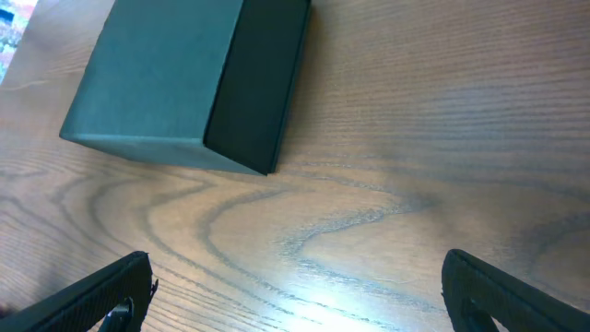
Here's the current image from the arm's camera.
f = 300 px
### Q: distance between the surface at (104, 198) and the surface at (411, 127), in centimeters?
36.3

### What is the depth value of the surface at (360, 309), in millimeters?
193

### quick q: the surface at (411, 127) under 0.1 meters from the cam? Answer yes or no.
no

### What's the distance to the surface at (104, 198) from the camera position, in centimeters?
37.1

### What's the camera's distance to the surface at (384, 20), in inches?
9.6

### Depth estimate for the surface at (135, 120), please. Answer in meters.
0.227

